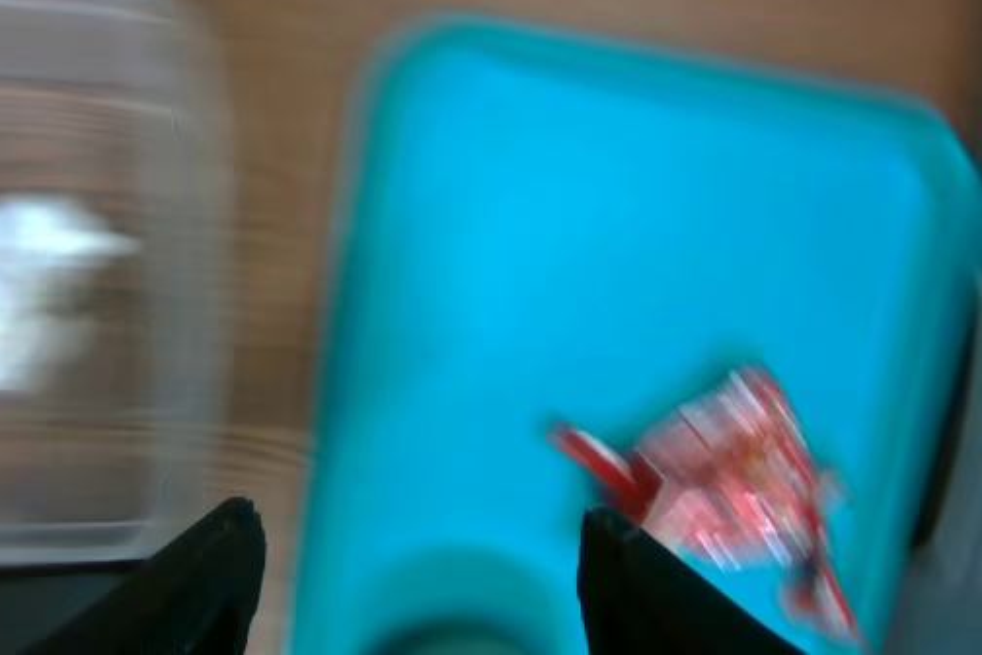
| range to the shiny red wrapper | 0.32 meters |
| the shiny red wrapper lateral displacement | Right: 0.15 meters |
